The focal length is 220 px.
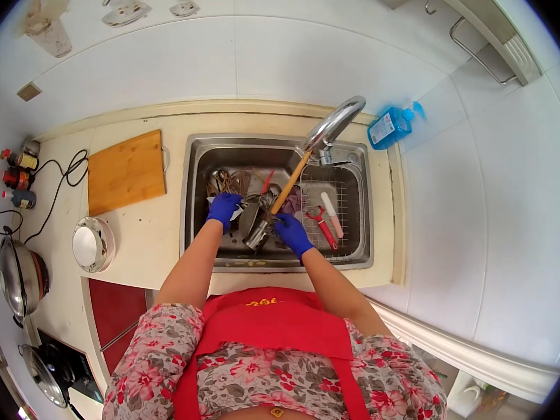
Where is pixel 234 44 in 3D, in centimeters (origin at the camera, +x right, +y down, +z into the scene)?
(-10.1, -38.1, 37.8)

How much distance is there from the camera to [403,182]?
2.155 feet

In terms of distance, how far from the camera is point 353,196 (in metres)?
0.727

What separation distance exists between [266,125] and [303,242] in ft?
1.294

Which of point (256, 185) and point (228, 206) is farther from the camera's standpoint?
point (256, 185)

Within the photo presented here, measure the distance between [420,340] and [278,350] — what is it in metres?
0.536

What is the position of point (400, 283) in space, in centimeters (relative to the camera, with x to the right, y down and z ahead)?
(41.5, 24.7, 62.4)

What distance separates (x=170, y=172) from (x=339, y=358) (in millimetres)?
646

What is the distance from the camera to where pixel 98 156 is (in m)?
0.551

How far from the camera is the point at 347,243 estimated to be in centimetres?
73.6

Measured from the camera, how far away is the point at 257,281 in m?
0.570

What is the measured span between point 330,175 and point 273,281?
423 mm

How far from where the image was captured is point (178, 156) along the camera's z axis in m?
0.614

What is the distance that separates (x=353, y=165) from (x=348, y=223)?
0.205 m

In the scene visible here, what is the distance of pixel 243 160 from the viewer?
82.6 cm

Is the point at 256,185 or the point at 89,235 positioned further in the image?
the point at 256,185

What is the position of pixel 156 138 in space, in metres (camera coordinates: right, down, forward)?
(-0.404, -0.236, 0.596)

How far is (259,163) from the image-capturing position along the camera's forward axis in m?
0.855

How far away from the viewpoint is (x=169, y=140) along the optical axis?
0.615m

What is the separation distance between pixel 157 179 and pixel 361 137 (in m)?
0.714
